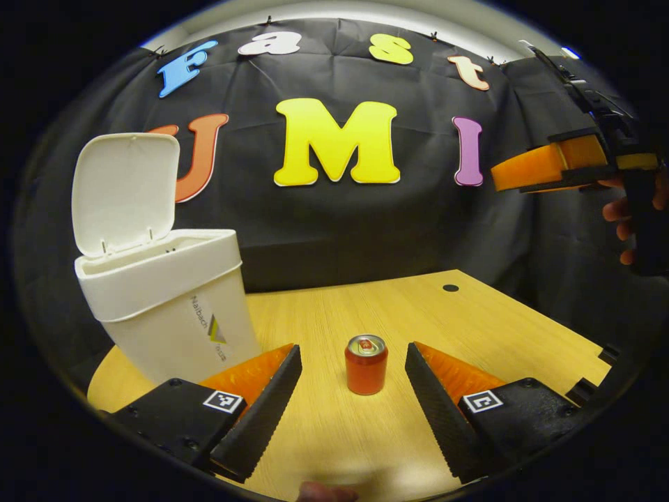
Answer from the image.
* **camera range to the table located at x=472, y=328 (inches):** 15.7
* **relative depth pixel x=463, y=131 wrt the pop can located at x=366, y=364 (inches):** 12.8
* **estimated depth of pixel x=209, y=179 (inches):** 20.0
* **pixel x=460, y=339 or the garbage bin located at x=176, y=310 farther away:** pixel x=460, y=339
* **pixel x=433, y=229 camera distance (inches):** 26.0
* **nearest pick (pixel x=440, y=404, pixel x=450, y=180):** pixel x=440, y=404
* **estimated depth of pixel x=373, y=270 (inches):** 27.0
